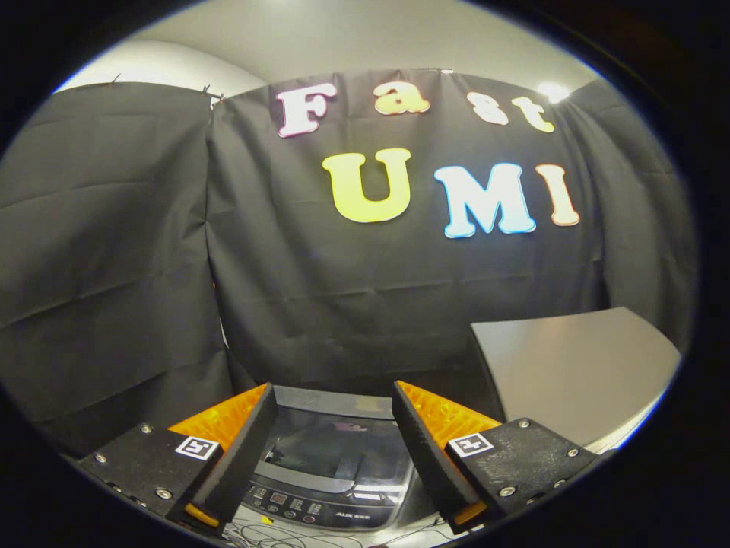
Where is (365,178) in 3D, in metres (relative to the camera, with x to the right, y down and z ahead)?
(0.009, -0.413, 0.879)

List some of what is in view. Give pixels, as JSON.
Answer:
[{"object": "grey bench", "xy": [575, 374]}, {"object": "washing machine", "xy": [331, 472]}, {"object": "bright lamp", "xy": [552, 91]}]

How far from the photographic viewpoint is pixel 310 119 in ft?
2.724

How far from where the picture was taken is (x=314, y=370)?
885mm

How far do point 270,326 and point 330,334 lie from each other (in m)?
0.229

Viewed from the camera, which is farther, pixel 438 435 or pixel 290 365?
pixel 290 365

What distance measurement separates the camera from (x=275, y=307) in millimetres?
863

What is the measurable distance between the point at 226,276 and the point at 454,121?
3.733ft

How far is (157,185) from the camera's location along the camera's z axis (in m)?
0.578

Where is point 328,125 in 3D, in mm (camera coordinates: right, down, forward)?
(-130, -698, 839)

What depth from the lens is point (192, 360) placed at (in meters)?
0.642

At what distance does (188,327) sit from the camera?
2.164 feet

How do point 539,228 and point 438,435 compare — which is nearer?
point 438,435

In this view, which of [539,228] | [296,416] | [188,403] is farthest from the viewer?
[539,228]

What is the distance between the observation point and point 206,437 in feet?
0.215

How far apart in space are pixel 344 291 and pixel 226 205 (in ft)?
1.918

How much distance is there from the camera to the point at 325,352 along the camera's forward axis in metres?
0.899

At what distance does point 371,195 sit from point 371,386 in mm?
844
